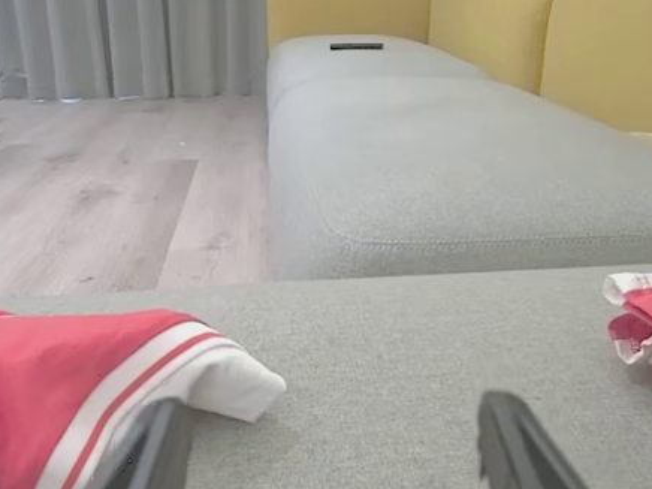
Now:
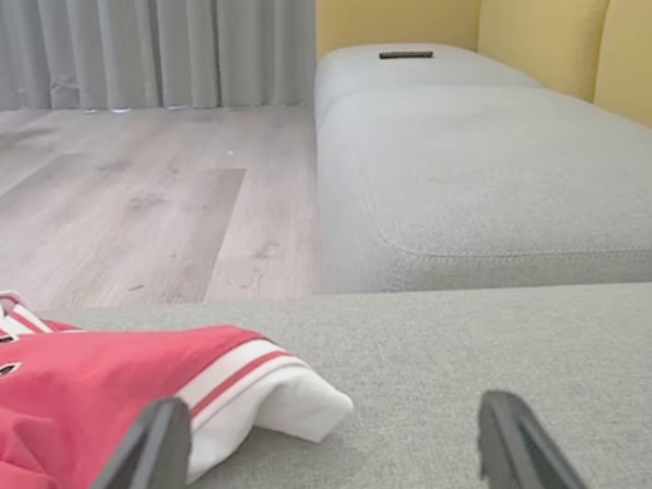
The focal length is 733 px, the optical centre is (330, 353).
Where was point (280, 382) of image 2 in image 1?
[212, 362]
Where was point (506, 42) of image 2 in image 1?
[455, 34]
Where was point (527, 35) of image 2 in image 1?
[475, 27]
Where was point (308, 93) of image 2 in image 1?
[260, 84]
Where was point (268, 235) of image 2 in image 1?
[220, 226]
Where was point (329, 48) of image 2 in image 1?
[281, 39]
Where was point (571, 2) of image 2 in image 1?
out of view
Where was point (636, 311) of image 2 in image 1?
[566, 294]
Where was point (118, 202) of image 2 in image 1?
[68, 194]
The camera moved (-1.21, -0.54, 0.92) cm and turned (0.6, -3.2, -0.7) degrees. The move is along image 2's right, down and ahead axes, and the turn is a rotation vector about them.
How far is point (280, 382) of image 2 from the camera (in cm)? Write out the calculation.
Match in image 1: (212, 362)
Lens distortion: small
Without the rotation = (212, 362) rotated by (-0.6, 3.2, 0.7) degrees = (254, 368)
Shift in x = 254 − 280 = -26 px
Pixels from centre = 254 − 330 = -76 px
Depth = (focal length × move right − pixels from centre × move ahead) / shift = (733 × (-1.21) − (-76) × 0.92) / (-26) = (-886.93 − (-69.92)) / (-26) = -817.01 / (-26) = 31.4 cm
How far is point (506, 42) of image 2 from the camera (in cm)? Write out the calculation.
Match in image 1: (455, 34)
Lens distortion: small
Without the rotation = (455, 34) rotated by (-0.6, 3.2, 0.7) degrees = (501, 41)
Shift in x = 501 − 506 = -5 px, too small to triangulate
Estimated depth ≈ 242.1 cm
